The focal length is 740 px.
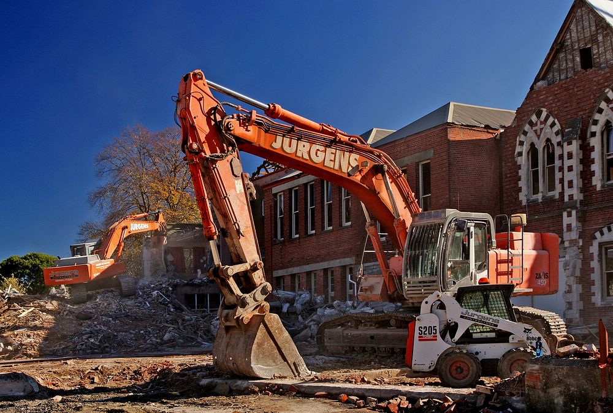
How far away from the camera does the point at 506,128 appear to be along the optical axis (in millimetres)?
23375

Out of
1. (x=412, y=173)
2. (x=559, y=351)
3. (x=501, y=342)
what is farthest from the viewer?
(x=412, y=173)

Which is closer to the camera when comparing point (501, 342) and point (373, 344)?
point (501, 342)

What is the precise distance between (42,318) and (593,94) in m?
19.6

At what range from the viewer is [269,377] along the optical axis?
12.4m

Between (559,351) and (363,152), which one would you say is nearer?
(559,351)

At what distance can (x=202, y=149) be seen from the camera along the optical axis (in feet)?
42.0

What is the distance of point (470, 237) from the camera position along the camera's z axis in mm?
14242

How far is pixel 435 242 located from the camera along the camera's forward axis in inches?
560

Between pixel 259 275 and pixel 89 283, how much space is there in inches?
800

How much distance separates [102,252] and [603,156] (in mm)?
20923

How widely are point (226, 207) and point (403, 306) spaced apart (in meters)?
5.78

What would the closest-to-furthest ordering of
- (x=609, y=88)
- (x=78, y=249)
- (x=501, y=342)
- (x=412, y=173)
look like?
(x=501, y=342) < (x=609, y=88) < (x=412, y=173) < (x=78, y=249)

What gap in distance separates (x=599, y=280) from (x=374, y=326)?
6865 millimetres

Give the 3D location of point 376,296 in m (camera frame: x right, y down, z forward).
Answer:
(1.55, 1.98, 16.38)

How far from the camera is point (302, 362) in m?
13.0

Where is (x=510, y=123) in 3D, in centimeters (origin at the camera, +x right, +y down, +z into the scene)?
(699, -285, 2547)

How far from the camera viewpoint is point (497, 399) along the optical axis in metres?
9.02

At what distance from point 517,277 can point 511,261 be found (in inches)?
13.7

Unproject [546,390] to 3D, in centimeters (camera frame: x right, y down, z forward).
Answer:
(272, 209, 843)

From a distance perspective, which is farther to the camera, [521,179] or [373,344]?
[521,179]

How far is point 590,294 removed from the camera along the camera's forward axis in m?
19.9

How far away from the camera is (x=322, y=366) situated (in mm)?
15766
